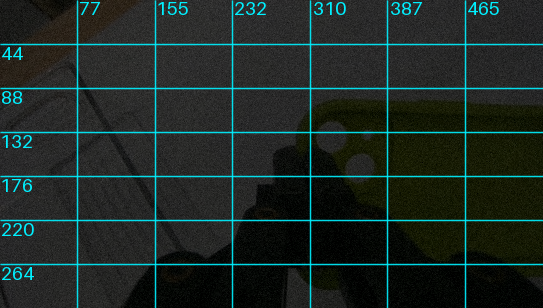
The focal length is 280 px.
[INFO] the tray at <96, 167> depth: 25 cm
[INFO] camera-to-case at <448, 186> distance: 10 cm
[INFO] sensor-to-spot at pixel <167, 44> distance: 29 cm
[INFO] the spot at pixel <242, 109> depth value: 25 cm
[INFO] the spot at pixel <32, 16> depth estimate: 108 cm
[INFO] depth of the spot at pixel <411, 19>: 25 cm
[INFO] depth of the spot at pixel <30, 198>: 25 cm
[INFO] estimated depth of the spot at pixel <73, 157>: 26 cm
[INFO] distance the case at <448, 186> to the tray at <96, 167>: 27 cm
